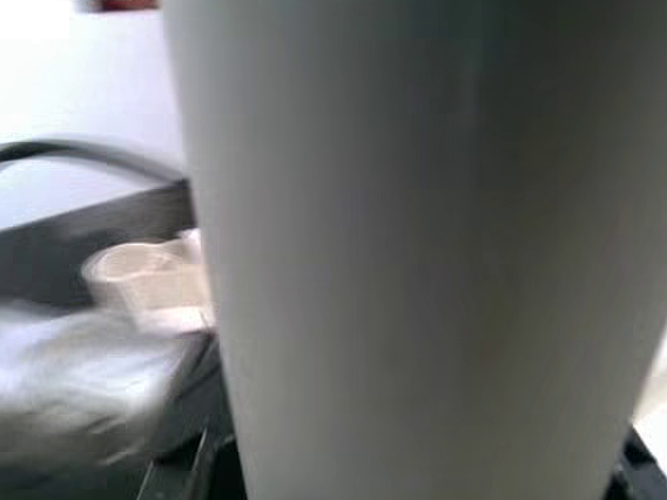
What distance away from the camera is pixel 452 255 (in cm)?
4.2

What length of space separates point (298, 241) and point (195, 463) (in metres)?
0.042

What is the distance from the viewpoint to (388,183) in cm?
3.9

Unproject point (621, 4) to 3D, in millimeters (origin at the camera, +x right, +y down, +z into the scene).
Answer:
(20, -17, 33)

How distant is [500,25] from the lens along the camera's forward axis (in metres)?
0.033

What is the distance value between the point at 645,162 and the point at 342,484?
50 millimetres

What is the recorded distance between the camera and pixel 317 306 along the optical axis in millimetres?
48

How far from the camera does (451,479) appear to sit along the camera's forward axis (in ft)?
0.190

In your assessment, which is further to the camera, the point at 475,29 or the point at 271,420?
the point at 271,420

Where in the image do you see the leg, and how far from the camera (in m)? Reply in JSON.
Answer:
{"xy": [425, 245], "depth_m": 0.041}

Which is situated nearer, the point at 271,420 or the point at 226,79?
the point at 226,79

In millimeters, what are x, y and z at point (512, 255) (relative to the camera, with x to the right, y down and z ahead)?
(16, 0, 42)

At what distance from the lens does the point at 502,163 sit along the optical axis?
3.8 centimetres

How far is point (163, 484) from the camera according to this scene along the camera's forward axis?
6.6 cm

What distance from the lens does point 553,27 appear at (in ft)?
0.110
